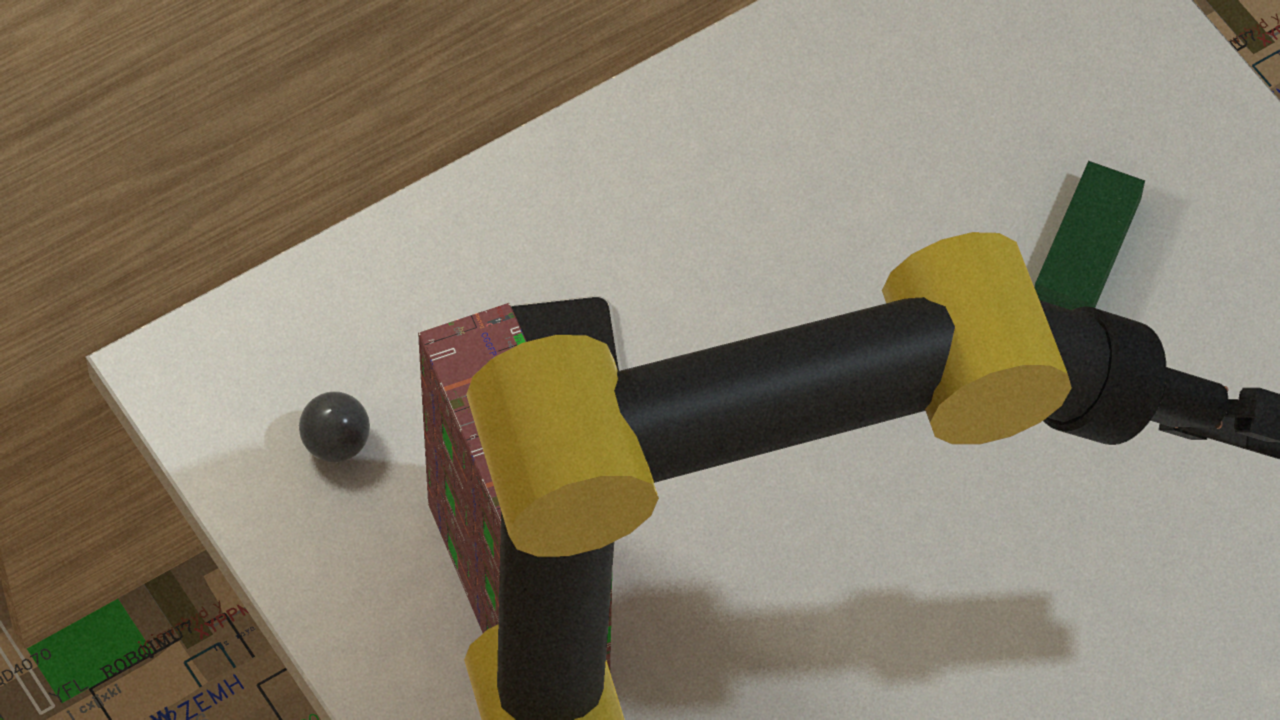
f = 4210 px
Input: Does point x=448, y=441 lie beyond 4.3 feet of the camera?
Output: yes
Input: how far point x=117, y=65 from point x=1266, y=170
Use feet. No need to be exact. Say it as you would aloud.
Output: three feet
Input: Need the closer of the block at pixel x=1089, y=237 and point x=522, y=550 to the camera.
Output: point x=522, y=550
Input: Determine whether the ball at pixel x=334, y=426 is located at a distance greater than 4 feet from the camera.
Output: yes
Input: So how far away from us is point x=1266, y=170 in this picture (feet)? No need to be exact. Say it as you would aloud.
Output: nine feet
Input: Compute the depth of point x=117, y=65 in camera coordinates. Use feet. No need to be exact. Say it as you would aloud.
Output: ten feet
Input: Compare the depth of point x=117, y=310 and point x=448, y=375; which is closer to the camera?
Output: point x=448, y=375
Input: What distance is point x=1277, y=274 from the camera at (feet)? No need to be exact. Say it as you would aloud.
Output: nine feet
